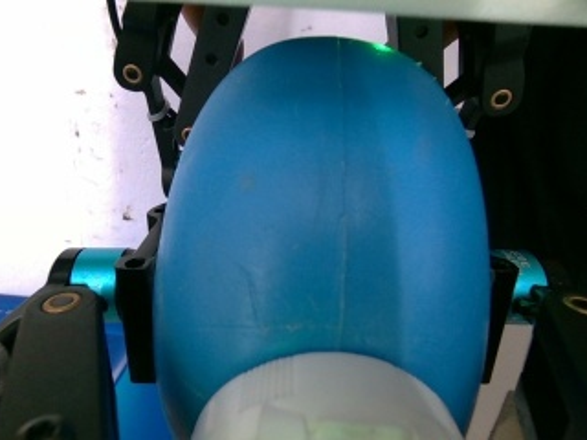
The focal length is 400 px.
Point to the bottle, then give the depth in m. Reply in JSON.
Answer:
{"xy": [323, 228], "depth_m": 0.066}

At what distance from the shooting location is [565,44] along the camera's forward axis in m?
0.332

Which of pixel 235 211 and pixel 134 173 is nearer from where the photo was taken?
pixel 235 211

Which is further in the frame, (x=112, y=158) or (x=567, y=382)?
(x=112, y=158)

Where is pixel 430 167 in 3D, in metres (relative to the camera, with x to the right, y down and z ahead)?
(0.023, -0.009, 0.071)

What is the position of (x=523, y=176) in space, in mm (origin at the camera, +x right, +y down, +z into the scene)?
(210, -40, 381)

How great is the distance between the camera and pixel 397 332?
6.5 centimetres

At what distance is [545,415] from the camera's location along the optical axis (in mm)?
71

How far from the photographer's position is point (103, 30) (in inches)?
10.85

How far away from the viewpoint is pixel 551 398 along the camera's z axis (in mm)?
70

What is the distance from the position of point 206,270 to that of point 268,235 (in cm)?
1.2

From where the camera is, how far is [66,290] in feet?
0.244

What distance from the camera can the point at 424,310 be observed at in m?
0.066

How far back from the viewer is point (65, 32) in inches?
10.78

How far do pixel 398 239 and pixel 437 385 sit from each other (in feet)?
0.081

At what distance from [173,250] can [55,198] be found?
11.72 inches
